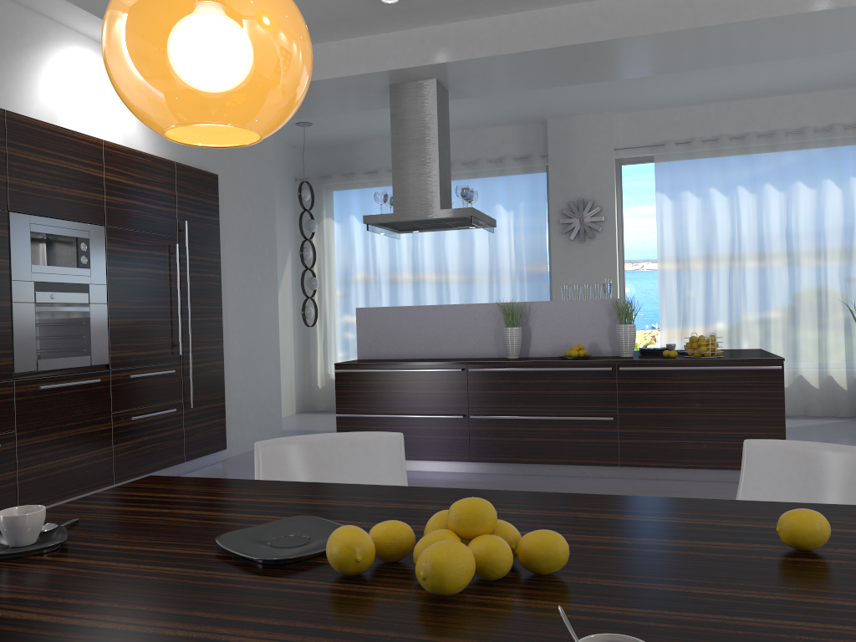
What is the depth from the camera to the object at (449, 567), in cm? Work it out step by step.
Opposite edges: (415, 567), (475, 567)
Real size parallel to the image plane ≈ 8.9 cm
Apparent size = 475 - 415 = 60 px
Focal length ≈ 740 px
Distance = focal length * real size / apparent size = 740 * 8.9 / 60 = 109.8 cm
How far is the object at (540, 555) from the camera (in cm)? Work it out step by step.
Opposite edges: (516, 551), (569, 551)
Real size parallel to the image plane ≈ 8.4 cm
Apparent size = 569 - 516 = 53 px
Distance = focal length * real size / apparent size = 740 * 8.4 / 53 = 117.3 cm
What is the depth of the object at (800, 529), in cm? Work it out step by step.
Opposite edges: (776, 529), (830, 529)
Real size parallel to the image plane ≈ 9.2 cm
Apparent size = 830 - 776 = 54 px
Distance = focal length * real size / apparent size = 740 * 9.2 / 54 = 126.1 cm
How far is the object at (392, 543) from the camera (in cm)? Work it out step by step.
Opposite edges: (369, 535), (415, 535)
Real size parallel to the image plane ≈ 7.7 cm
Apparent size = 415 - 369 = 46 px
Distance = focal length * real size / apparent size = 740 * 7.7 / 46 = 123.9 cm
